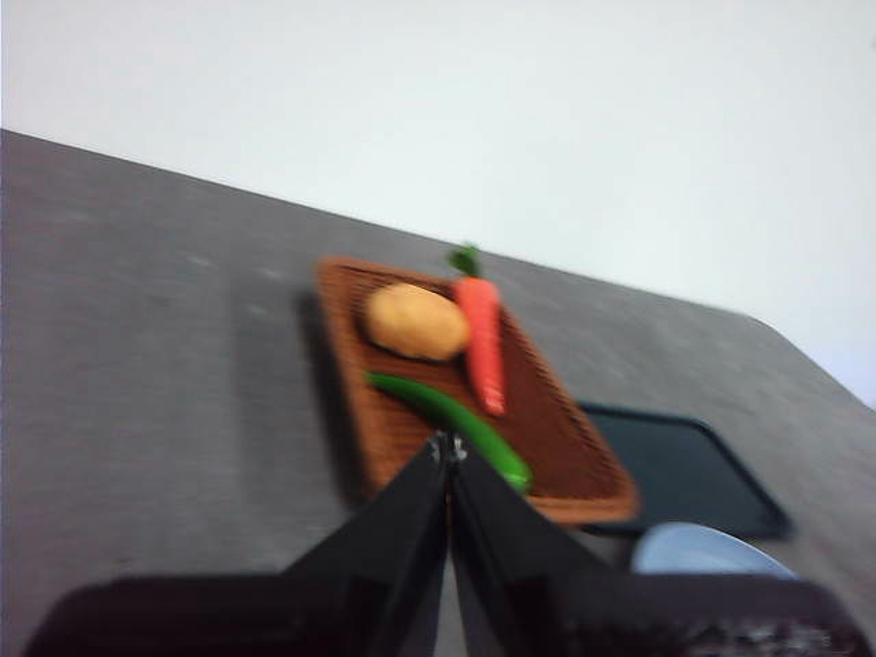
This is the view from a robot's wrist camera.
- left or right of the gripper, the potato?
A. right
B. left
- B
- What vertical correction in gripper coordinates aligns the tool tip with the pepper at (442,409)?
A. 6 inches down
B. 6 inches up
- A
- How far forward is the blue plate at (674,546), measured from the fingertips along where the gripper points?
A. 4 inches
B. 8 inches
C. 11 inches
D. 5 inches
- C
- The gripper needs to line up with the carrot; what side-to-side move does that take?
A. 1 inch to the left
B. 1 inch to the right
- B
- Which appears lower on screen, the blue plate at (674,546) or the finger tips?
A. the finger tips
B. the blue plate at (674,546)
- B
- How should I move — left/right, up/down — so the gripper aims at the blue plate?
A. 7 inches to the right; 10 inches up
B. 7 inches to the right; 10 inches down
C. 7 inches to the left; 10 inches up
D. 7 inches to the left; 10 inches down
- B
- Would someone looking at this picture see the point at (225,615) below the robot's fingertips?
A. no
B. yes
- B
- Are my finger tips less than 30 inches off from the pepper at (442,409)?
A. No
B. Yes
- B
